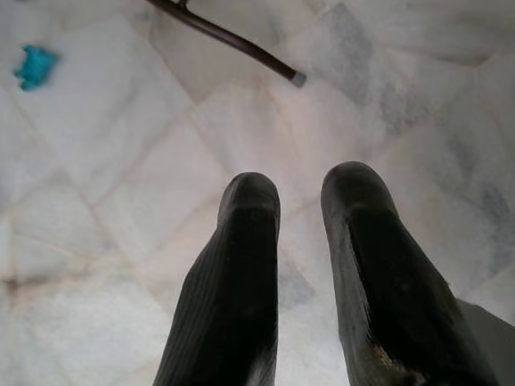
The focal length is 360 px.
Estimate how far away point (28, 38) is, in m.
0.82
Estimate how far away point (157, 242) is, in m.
0.70
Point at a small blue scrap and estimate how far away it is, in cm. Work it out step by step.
Pixel: (32, 66)
Endpoints: (24, 90), (43, 48)
Apparent size = √((43 - 24)² + (90 - 48)²) = 46 px
Physical size ≈ 10.3 cm
Distance from the camera = focal length × physical size / apparent size = 360 × 10.3 / 46 = 80.6 cm
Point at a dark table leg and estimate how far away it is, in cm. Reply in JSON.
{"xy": [203, 22], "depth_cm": 55.6}
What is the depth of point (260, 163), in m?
0.69
